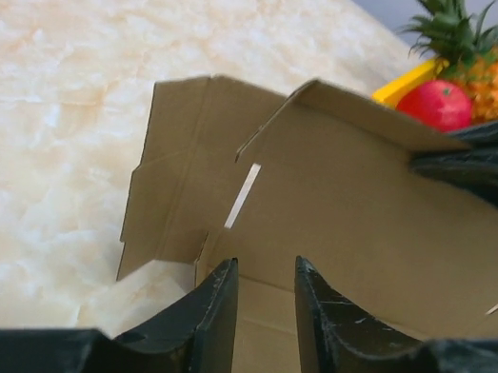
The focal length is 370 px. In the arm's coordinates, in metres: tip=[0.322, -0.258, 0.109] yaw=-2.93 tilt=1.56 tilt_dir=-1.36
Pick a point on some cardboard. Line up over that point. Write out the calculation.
Cardboard: pixel (424, 254)
Where the gripper would land: (210, 346)
Error right in the picture ≈ 0.109 m
Error up in the picture ≈ 0.044 m
Picture right, in the arm's axes = (cos(yaw), sin(yaw)) = (cos(-2.93), sin(-2.93)) = (-0.978, -0.210)
Picture up, in the arm's axes = (-sin(yaw), cos(yaw)) = (0.210, -0.978)
Move = error right * picture right + error up * picture up = 0.109 * (-0.978, -0.210) + 0.044 * (0.210, -0.978) = (-0.097, -0.066) m
Target = tip + move = (0.322, -0.258) + (-0.097, -0.066) = (0.225, -0.324) m
Length of the move = sqrt((-0.097)^2 + (-0.066)^2) = 0.117 m
Already lined up (within 0.02 m)? 0.117 >= 0.02, so no
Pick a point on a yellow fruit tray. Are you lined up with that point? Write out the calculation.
Yellow fruit tray: pixel (388, 95)
Where the gripper would land: (210, 346)
Error right in the picture ≈ 0.129 m
Error up in the picture ≈ 0.230 m
Picture right, in the arm's axes = (cos(yaw), sin(yaw)) = (cos(-2.93), sin(-2.93)) = (-0.978, -0.210)
Picture up, in the arm's axes = (-sin(yaw), cos(yaw)) = (0.210, -0.978)
Move = error right * picture right + error up * picture up = 0.129 * (-0.978, -0.210) + 0.230 * (0.210, -0.978) = (-0.078, -0.252) m
Target = tip + move = (0.322, -0.258) + (-0.078, -0.252) = (0.244, -0.510) m
Length of the move = sqrt((-0.078)^2 + (-0.252)^2) = 0.264 m
Lined up (within 0.02 m)? 0.264 >= 0.02, so no
